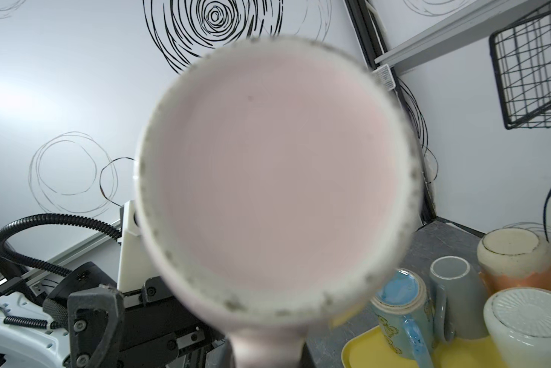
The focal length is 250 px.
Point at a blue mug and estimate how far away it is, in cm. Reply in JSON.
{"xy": [402, 304], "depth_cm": 37.1}
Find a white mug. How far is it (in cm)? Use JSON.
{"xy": [542, 332], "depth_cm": 28.5}
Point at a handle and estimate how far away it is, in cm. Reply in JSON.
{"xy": [422, 356], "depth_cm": 34.5}
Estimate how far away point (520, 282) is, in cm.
37.3
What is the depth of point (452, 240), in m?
0.59
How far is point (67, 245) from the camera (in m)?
0.64
